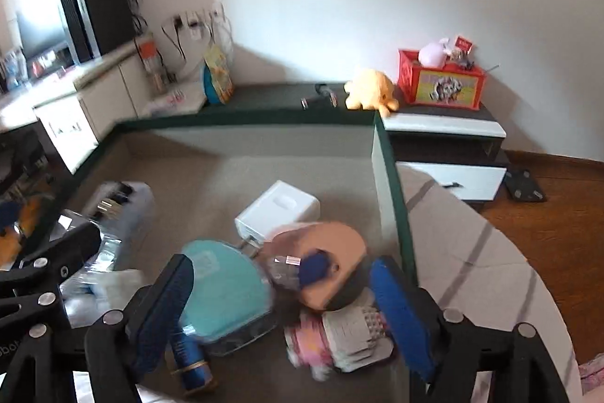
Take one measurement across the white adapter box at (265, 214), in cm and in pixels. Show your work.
Real size ≈ 6.0 cm
Opposite edges: (236, 228), (310, 194)
Size in pixels = √((310 − 236)² + (228 − 194)²) = 81 px
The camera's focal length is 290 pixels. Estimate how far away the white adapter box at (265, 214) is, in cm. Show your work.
Distance from the camera = focal length × real size / size in pixels = 290 × 6.0 / 81 = 21.5 cm
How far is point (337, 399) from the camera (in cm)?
12.2
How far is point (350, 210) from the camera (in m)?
0.23
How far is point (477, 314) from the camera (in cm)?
14.5
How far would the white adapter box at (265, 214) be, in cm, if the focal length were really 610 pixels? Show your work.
Distance from the camera = focal length × real size / size in pixels = 610 × 6.0 / 81 = 45.2 cm
